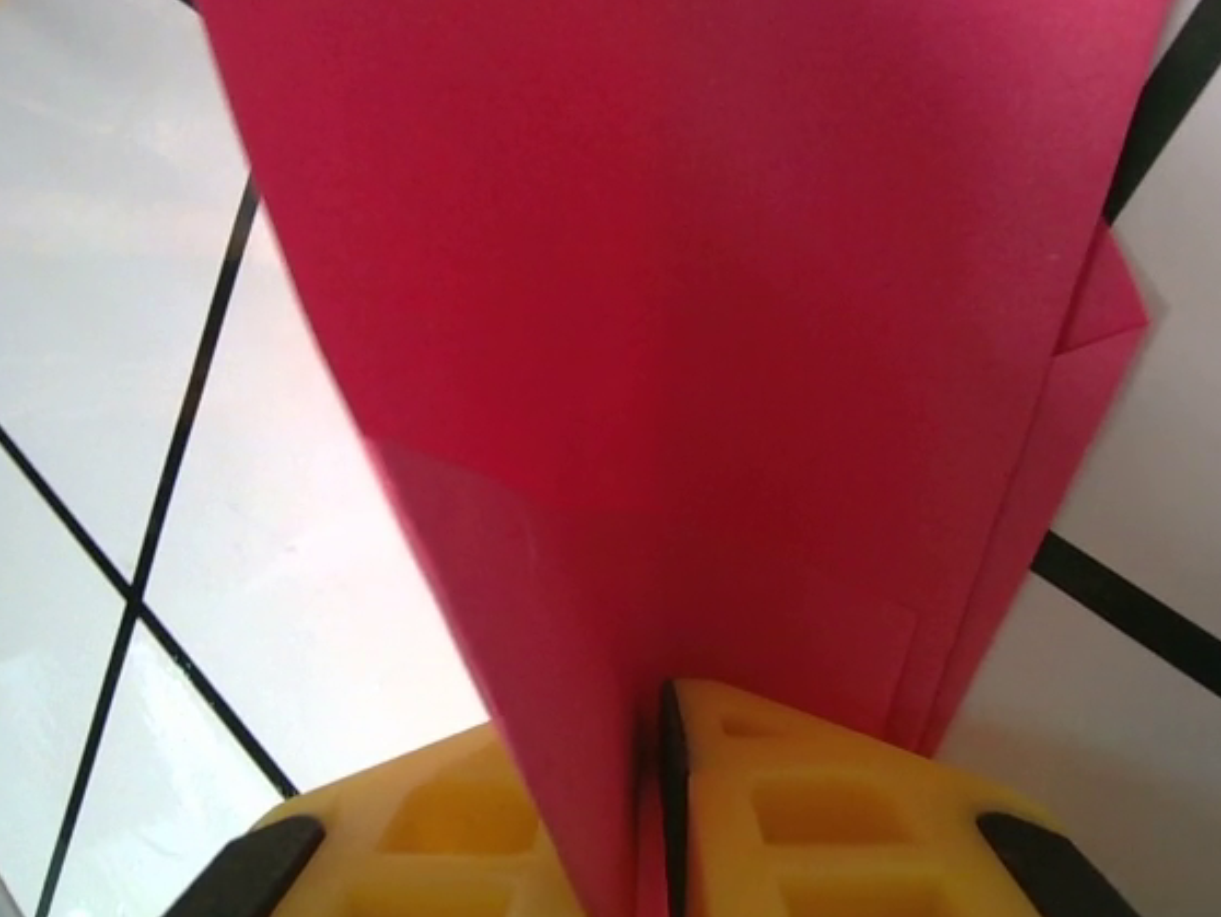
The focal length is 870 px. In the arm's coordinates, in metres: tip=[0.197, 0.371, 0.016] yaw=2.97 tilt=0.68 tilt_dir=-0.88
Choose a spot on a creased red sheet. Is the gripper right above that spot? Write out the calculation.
Creased red sheet: pixel (683, 191)
Going straight down, the gripper lands at: (672, 711)
Error right in the picture: about 0.011 m
Error up in the picture: about 0.055 m
Picture right, in the arm's axes = (cos(yaw), sin(yaw)) = (cos(2.97), sin(2.97)) = (-0.985, 0.171)
Picture up, in the arm's axes = (-sin(yaw), cos(yaw)) = (-0.171, -0.985)
Move = error right * picture right + error up * picture up = 0.011 * (-0.985, 0.171) + 0.055 * (-0.171, -0.985) = (-0.020, -0.052) m
Goal = tip + move = (0.197, 0.371) + (-0.020, -0.052) = (0.177, 0.319) m
Length of the move = sqrt((-0.020)^2 + (-0.052)^2) = 0.056 m
Lined up (within 0.02 m)? 0.056 >= 0.02, so no
